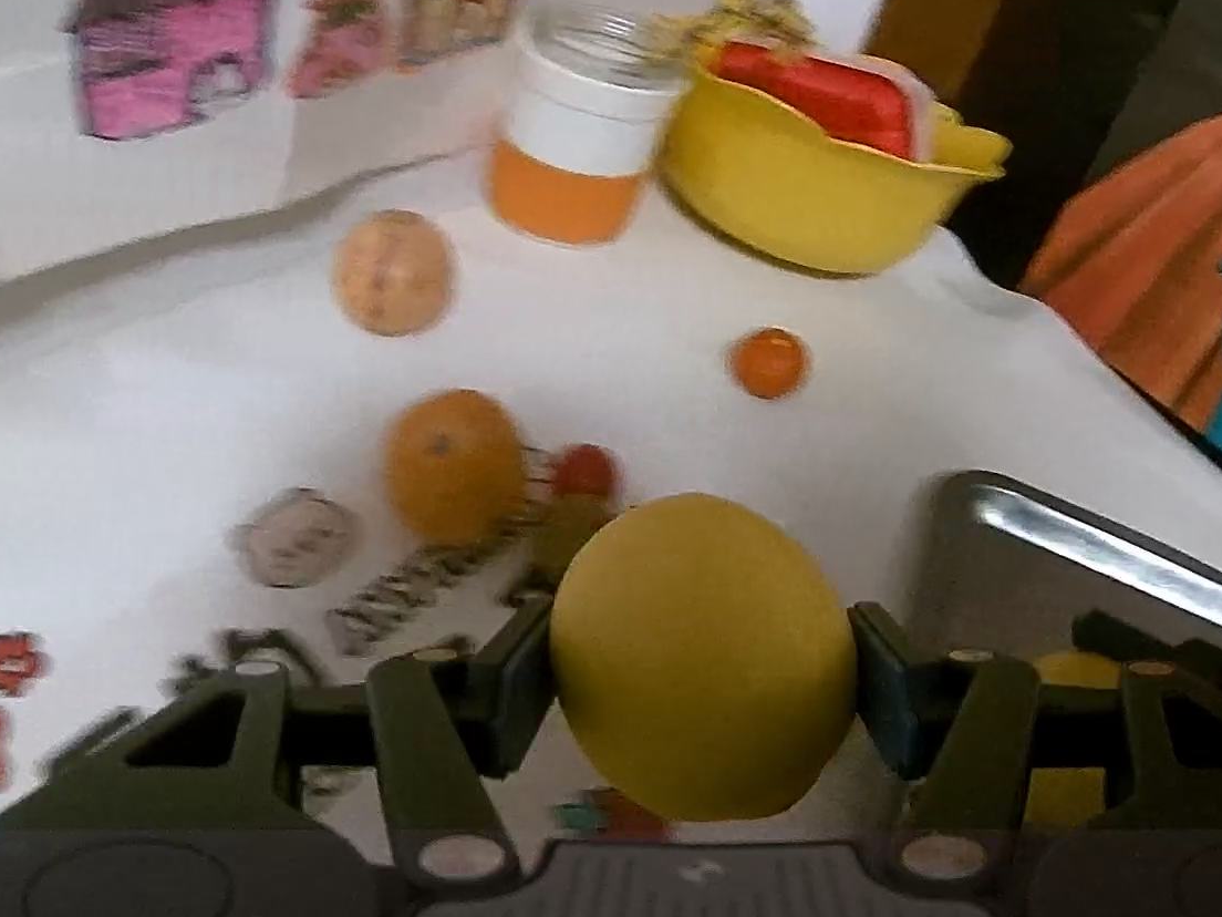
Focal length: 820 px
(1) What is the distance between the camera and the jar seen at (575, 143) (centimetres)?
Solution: Around 35.8 centimetres.
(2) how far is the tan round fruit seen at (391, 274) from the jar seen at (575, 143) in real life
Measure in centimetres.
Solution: Around 11.6 centimetres.
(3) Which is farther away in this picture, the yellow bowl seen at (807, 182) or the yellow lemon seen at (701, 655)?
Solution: The yellow bowl.
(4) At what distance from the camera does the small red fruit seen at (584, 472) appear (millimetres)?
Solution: Around 263 millimetres.
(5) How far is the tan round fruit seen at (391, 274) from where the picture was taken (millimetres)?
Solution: Around 288 millimetres.
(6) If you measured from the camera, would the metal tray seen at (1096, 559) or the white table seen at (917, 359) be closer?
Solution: The metal tray.
